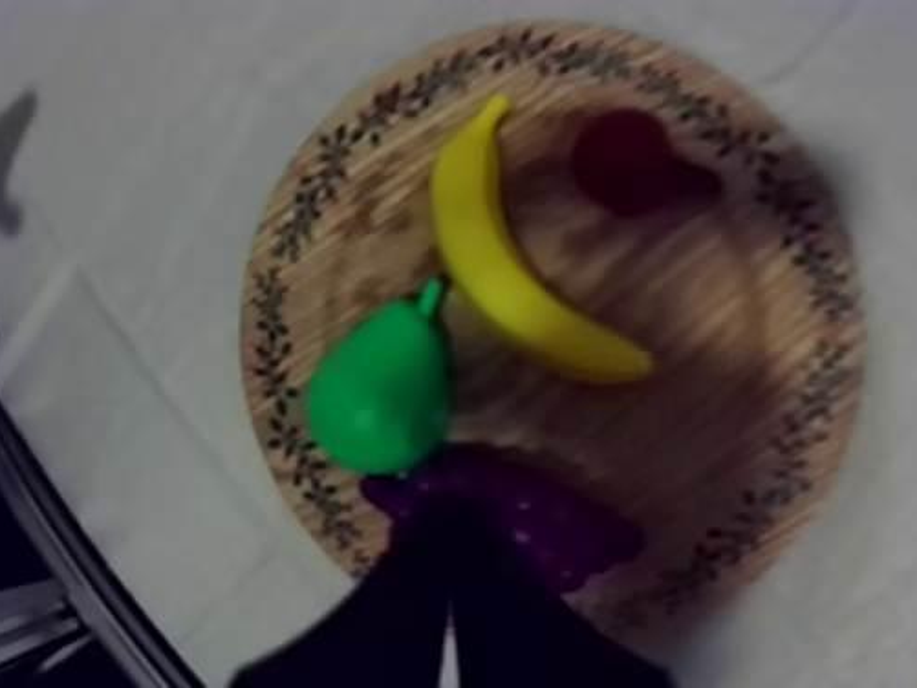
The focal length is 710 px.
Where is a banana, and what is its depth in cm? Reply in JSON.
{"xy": [544, 328], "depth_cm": 30.3}
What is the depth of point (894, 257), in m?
0.30
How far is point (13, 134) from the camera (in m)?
0.43
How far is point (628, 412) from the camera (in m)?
0.32
